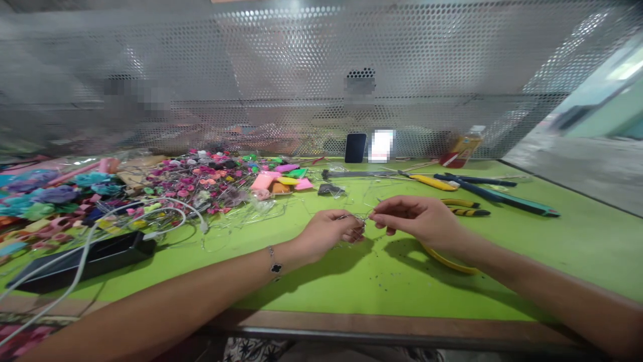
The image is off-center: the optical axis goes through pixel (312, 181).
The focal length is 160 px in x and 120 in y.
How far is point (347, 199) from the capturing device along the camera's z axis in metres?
0.431

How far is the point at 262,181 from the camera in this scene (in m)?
0.461

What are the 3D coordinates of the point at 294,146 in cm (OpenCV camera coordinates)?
(-9.4, -23.9, 81.8)

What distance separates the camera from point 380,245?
11.80 inches

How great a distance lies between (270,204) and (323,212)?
6.88 inches

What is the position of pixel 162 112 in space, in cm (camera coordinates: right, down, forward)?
(-102.0, -62.0, 107.5)

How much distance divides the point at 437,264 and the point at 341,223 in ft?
0.632

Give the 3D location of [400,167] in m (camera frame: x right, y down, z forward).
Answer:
(0.332, -0.070, 0.599)

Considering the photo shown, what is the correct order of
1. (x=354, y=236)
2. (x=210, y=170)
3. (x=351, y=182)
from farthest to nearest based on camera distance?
(x=351, y=182) > (x=210, y=170) > (x=354, y=236)

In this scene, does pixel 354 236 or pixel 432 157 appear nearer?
pixel 354 236

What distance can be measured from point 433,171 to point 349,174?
1.001 ft

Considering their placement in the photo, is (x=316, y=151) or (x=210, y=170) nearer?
(x=210, y=170)

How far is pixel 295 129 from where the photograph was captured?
0.981m

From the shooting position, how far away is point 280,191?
1.440 ft

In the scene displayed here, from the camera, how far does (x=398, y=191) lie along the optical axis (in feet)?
1.512

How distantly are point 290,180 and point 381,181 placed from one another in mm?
289

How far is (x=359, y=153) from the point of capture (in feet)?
2.007

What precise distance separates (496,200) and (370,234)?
1.200 ft

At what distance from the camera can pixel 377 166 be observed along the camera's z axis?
0.606 meters

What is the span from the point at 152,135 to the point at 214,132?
0.846 ft

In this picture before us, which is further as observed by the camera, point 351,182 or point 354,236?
point 351,182

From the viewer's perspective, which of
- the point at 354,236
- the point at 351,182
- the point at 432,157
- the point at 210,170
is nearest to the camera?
the point at 354,236

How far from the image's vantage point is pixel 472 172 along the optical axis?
1.822 ft
